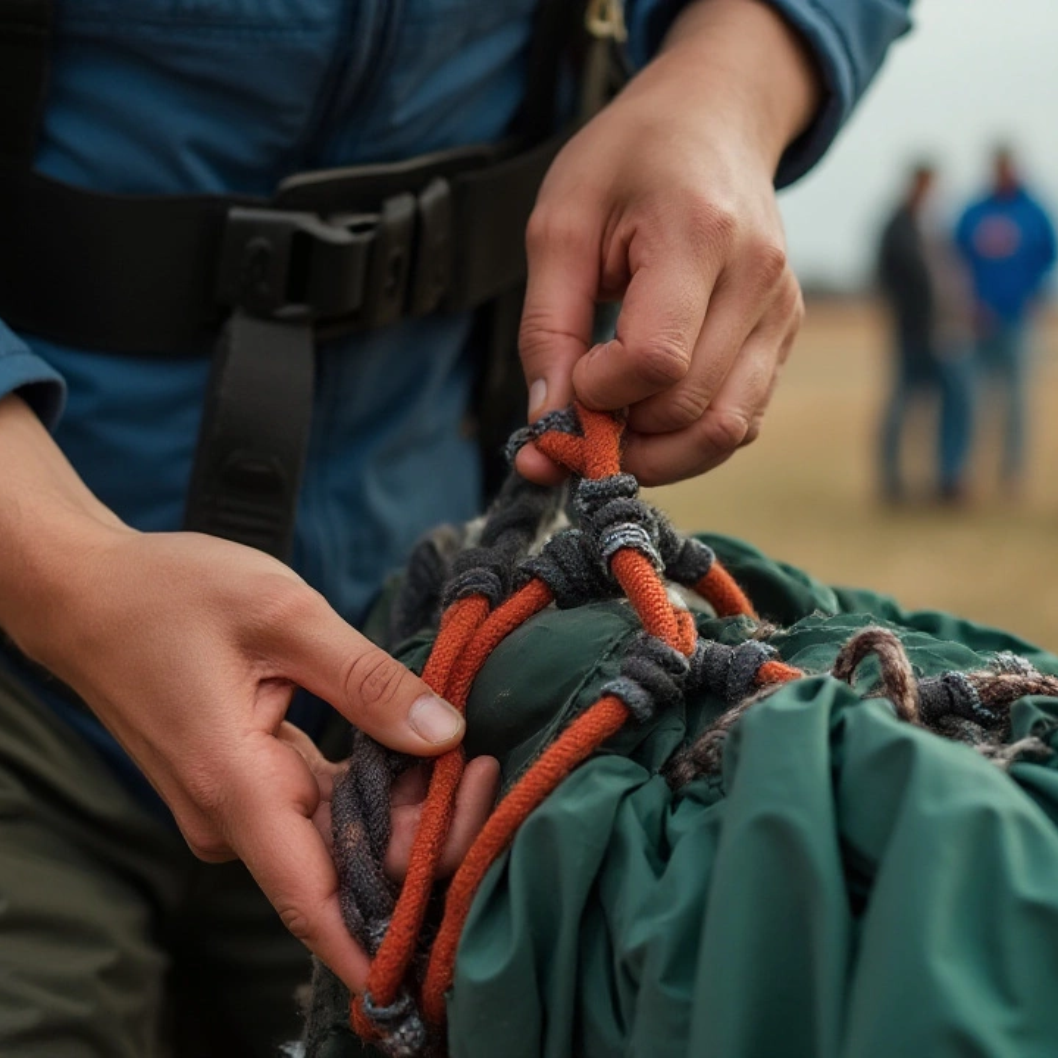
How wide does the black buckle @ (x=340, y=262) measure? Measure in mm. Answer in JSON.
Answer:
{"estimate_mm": 49}
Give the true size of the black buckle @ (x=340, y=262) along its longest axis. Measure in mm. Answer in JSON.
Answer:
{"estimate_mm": 96}
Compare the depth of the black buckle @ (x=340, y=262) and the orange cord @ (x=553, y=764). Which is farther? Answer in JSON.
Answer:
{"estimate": "black buckle"}
